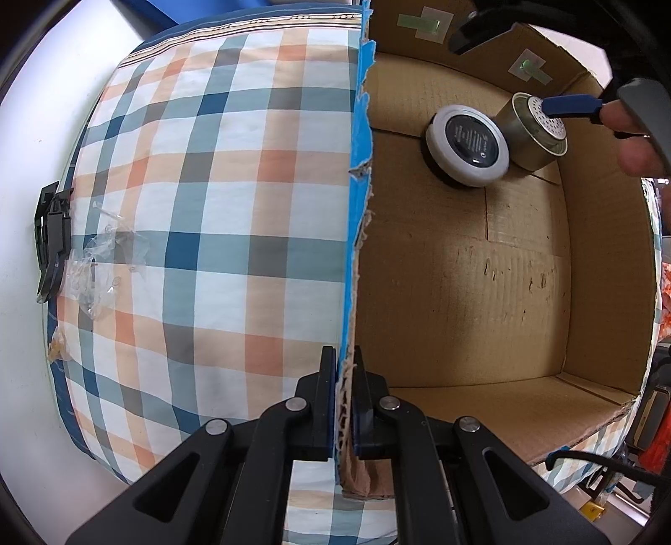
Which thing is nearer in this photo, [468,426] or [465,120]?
[468,426]

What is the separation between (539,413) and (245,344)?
218 millimetres

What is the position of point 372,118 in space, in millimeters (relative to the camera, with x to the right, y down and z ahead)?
(29, -138, 181)

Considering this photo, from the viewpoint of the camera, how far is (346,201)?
185 mm

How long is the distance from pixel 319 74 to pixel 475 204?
0.189 meters

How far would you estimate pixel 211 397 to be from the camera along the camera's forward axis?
17.7cm

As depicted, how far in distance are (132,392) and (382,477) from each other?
0.790 ft

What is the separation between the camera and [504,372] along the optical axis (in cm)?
18.0

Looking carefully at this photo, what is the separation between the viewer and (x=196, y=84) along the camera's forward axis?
177 millimetres

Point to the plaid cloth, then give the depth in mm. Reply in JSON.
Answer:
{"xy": [210, 210], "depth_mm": 180}

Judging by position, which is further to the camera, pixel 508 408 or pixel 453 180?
pixel 453 180

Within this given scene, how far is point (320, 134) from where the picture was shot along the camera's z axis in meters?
0.185

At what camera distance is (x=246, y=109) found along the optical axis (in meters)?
0.182

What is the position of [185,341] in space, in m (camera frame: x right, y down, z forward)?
(-0.122, 0.046, 0.177)

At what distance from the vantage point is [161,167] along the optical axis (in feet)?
0.578

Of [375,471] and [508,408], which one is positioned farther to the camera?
[508,408]

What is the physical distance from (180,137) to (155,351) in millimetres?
195

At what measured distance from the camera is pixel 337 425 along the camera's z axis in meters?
0.074
